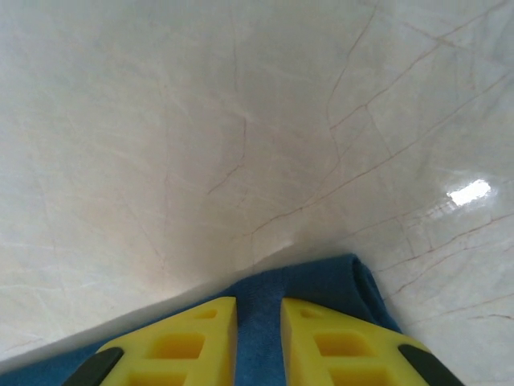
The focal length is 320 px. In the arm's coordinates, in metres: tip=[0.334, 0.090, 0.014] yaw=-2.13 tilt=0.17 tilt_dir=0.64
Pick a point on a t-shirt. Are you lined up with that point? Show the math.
T-shirt: pixel (321, 281)
Going straight down, the gripper lands at: (258, 310)
Offset right in the picture ≈ 0.017 m
Offset up in the picture ≈ 0.013 m
Picture right, in the arm's axes = (cos(yaw), sin(yaw)) = (cos(-2.13), sin(-2.13)) = (-0.531, -0.848)
Picture up, in the arm's axes = (-sin(yaw), cos(yaw)) = (0.848, -0.531)
Move = offset right · picture right + offset up · picture up = 0.017 · (-0.531, -0.848) + 0.013 · (0.848, -0.531) = (0.002, -0.021) m
New position = tip + move = (0.334, 0.090) + (0.002, -0.021) = (0.336, 0.069) m
Distance to move = √(0.002² + (-0.021)²) = 0.021 m
Lined up (within 0.02 m)? 0.021 ≥ 0.02, so no
